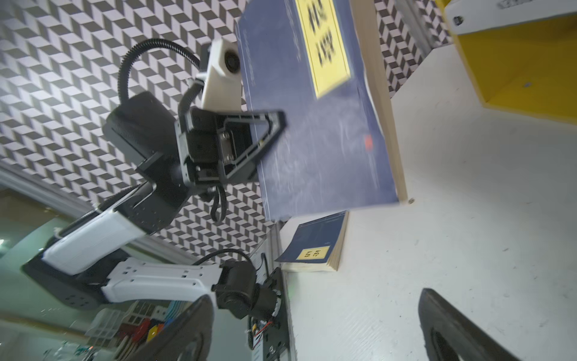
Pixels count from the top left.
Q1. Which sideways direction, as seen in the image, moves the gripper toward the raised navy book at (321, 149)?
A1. Right

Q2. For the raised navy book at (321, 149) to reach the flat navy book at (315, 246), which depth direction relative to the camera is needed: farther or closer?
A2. Farther

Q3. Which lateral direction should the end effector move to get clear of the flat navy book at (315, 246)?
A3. Left

